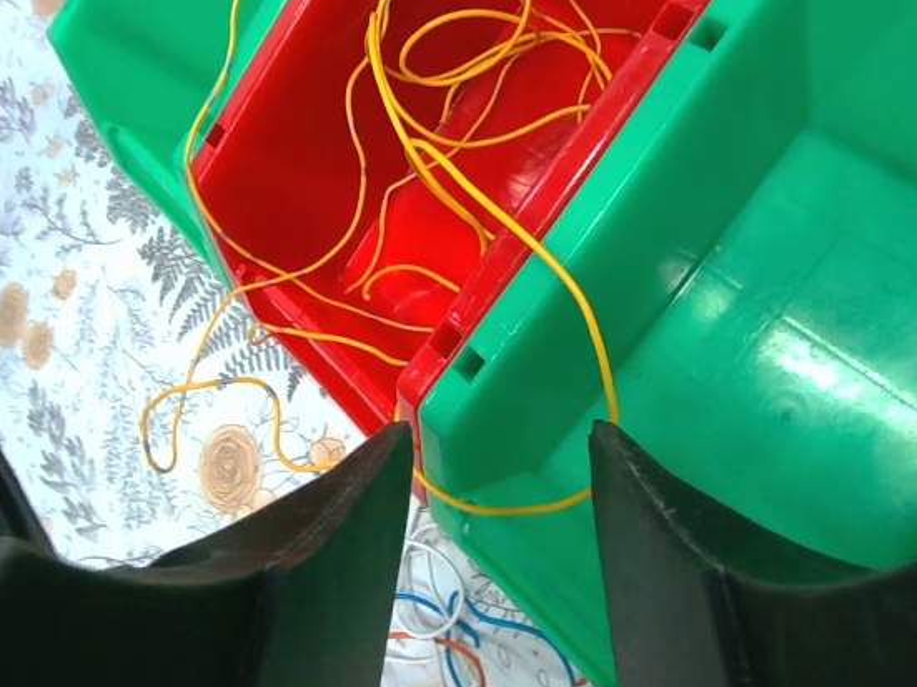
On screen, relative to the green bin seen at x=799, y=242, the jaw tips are lower.
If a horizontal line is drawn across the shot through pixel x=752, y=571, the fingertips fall above it.
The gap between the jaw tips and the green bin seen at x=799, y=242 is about 11 centimeters.
